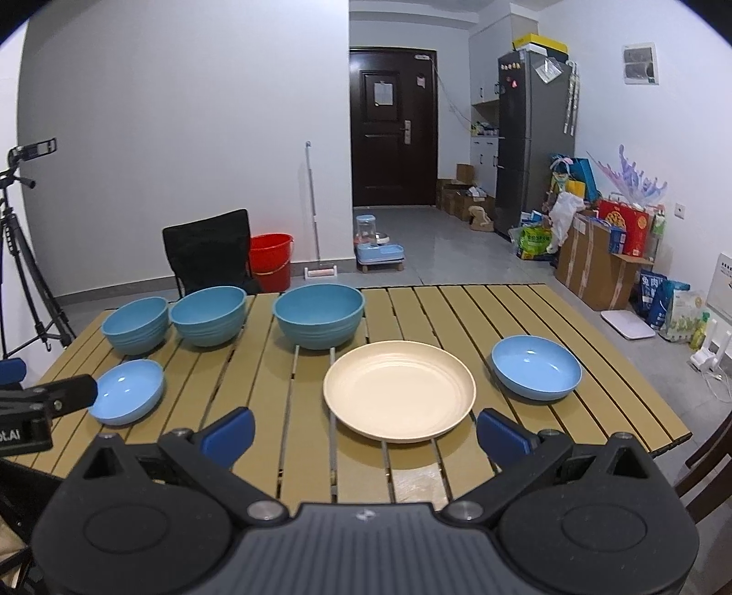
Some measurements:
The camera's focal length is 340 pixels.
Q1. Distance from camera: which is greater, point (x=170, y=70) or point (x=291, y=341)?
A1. point (x=170, y=70)

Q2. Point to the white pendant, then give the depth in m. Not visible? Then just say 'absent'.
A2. absent

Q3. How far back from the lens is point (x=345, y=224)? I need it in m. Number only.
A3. 1.99

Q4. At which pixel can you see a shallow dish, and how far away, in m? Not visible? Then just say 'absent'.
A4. (x=128, y=390), 0.44 m

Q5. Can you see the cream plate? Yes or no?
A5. Yes

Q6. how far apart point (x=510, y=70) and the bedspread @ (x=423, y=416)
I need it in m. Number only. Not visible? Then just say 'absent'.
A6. absent

